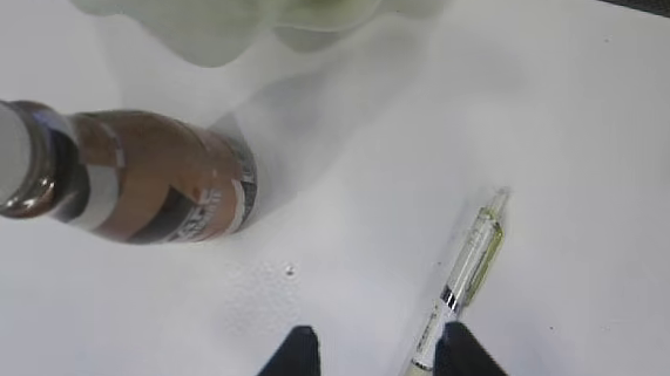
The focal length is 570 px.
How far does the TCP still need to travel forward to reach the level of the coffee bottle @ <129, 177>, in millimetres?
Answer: about 105 millimetres
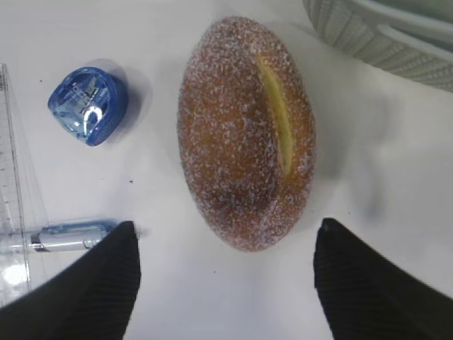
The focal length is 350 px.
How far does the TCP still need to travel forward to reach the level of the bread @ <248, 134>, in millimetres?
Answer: about 30 millimetres
